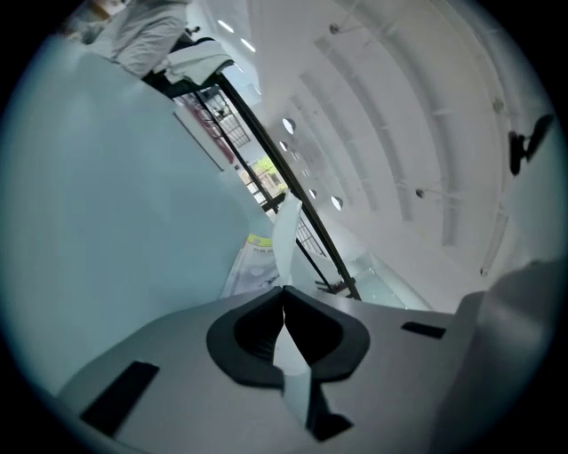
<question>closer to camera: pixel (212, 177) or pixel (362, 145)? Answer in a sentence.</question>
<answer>It's pixel (212, 177).</answer>
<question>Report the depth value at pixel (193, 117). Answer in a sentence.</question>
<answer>It's roughly 0.33 m from the lens.</answer>
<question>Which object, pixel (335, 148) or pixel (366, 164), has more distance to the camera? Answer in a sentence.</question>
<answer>Pixel (335, 148), it's more distant.</answer>
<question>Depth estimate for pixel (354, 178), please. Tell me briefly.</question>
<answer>Estimated at 4.64 m.</answer>
